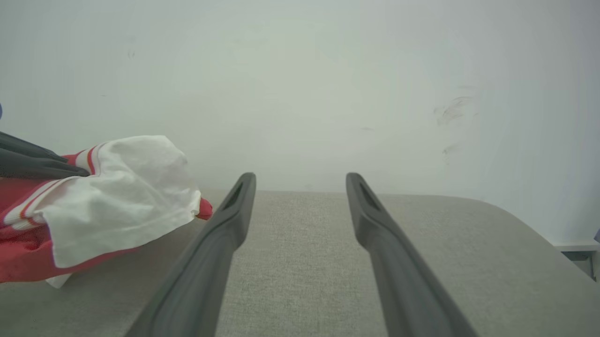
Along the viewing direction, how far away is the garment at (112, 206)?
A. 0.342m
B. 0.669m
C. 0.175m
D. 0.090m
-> C
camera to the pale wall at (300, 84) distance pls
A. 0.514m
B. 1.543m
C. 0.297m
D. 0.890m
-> A
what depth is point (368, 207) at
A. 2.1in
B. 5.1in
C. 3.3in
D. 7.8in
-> C
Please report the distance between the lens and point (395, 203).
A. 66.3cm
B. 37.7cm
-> B
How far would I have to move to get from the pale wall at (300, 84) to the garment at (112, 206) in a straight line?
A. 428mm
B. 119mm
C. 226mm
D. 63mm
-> A
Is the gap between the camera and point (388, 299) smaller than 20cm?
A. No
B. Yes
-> B
